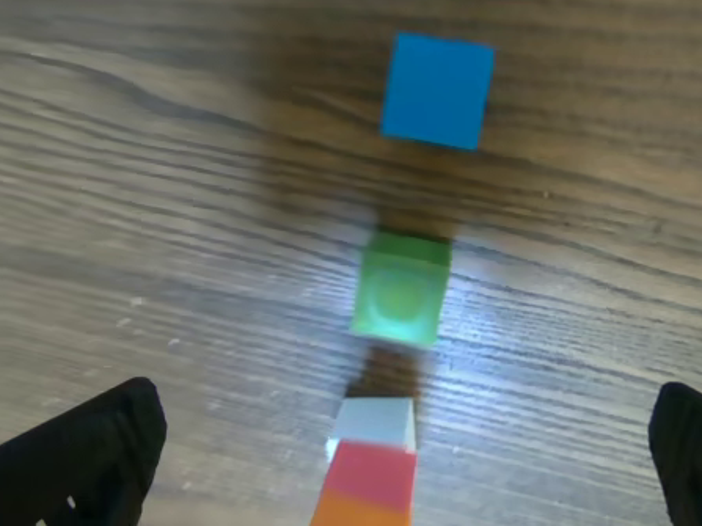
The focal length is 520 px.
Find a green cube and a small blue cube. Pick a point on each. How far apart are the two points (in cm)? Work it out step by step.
Green cube: pixel (407, 261), depth ≈ 14.5 cm
Small blue cube: pixel (442, 68), depth ≈ 13.2 cm
Offset across the image ≈ 5.1 cm
Depth offset = 14.5 - 13.2 = 1.3 cm
Total distance = sqrt(offset across the image^2 + depth offset^2) = sqrt(5.1^2 + 1.3^2) = 5.3 cm
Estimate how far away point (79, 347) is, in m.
0.20
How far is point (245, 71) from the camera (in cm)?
16.3
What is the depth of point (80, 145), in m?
0.17
